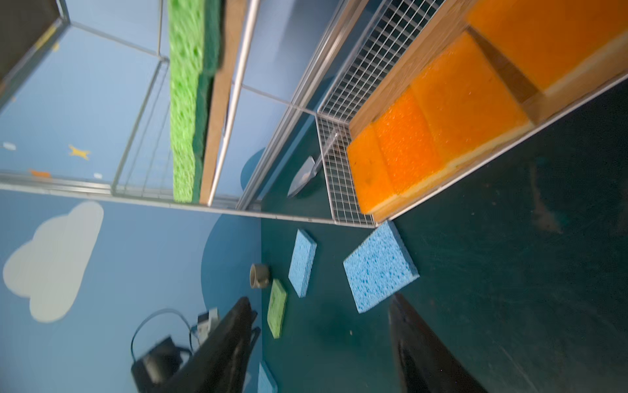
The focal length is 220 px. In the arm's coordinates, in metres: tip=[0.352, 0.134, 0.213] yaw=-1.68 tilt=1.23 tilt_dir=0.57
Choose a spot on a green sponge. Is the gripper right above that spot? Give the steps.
Green sponge: pixel (193, 15)
Going straight down, the gripper lands at: (520, 283)
Error right in the picture ≈ 0.009 m (measured parallel to the ground, though from here the point appears left of the landing spot)
Error up in the picture ≈ 0.111 m
Picture right, in the arm's axes = (cos(yaw), sin(yaw)) = (cos(-1.68), sin(-1.68)) = (-0.109, -0.994)
Picture up, in the arm's axes = (-sin(yaw), cos(yaw)) = (0.994, -0.109)
Move = error right · picture right + error up · picture up = 0.009 · (-0.109, -0.994) + 0.111 · (0.994, -0.109) = (0.109, -0.021) m
New position = tip + move = (0.352, 0.134) + (0.109, -0.021) = (0.461, 0.113) m
Distance to move = √(0.109² + (-0.021)²) = 0.111 m
Lined up (within 0.02 m)? 0.111 ≥ 0.02, so no
